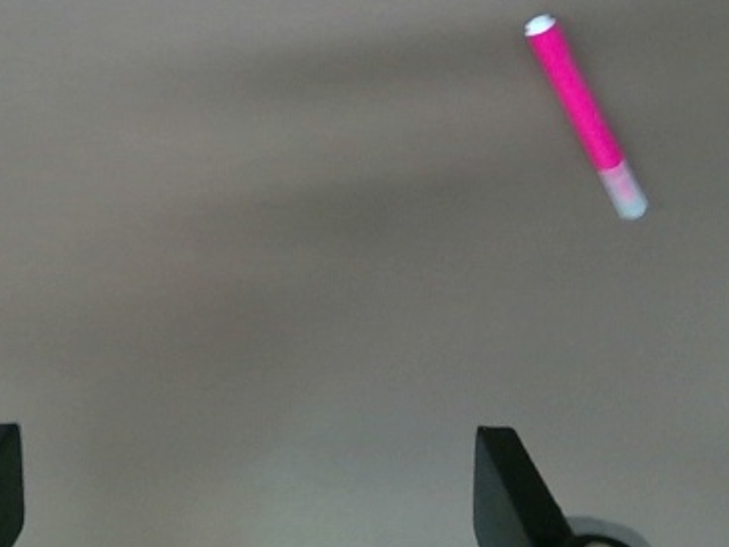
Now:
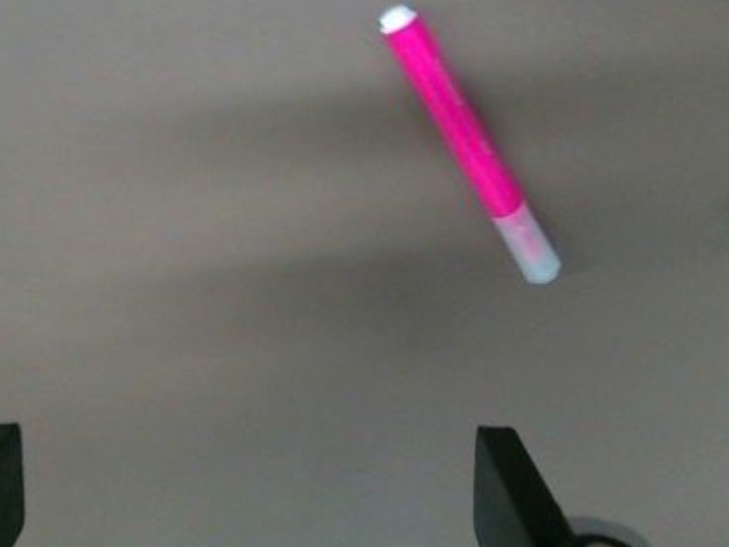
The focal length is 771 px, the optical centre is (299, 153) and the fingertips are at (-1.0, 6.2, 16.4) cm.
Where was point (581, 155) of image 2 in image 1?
[666, 124]
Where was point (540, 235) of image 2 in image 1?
[634, 183]
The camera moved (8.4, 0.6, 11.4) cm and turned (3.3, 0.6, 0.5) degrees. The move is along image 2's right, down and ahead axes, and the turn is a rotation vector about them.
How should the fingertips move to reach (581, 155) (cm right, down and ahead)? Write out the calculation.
In image 1: (666, 124)
Lens distortion: small
With the camera's turn undone = (666, 124) rotated by (-3.3, -0.6, -0.5) degrees = (656, 165)
Disparity in x = 656 - 581 = 75 px
Pixels from centre = 656 - 299 = 357 px
Depth = (focal length × move right - pixels from centre × move ahead) / disparity = (771 × 8.4 - 357 × 11.4) / 75 = (6476.4 - 4069.8) / 75 = 2406.6 / 75 = 32.1 cm
Right of the camera = (x - centre x) × depth / focal length = (581 - 299) × 32.1 / 771 = 11.7 cm
Down from the camera = (y - centre y) × depth / focal length = (155 - 153) × 32.1 / 771 = 0.1 cm
Offset = (right, down, depth) - fingertips = (11.7, 0.1, 32.1) - (-1.0, 6.2, 16.4) = (12.7, -6.1, 15.7) cm
Is that point where the fingertips would close? no
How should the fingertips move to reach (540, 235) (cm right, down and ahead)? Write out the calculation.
In image 1: (634, 183)
Lens distortion: small
With the camera's turn undone = (634, 183) rotated by (-3.3, -0.6, -0.5) degrees = (626, 224)
Disparity in x = 626 - 540 = 86 px
Pixels from centre = 626 - 299 = 327 px
Depth = (focal length × move right - pixels from centre × move ahead) / disparity = (771 × 8.4 - 327 × 11.4) / 86 = (6476.4 - 3727.8) / 86 = 2748.6 / 86 = 32.0 cm
Right of the camera = (x - centre x) × depth / focal length = (540 - 299) × 32.0 / 771 = 10.0 cm
Down from the camera = (y - centre y) × depth / focal length = (235 - 153) × 32.0 / 771 = 3.4 cm
Offset = (right, down, depth) - fingertips = (10.0, 3.4, 32.0) - (-1.0, 6.2, 16.4) = (11.0, -2.8, 15.6) cm
Is that point where the fingertips would close? no
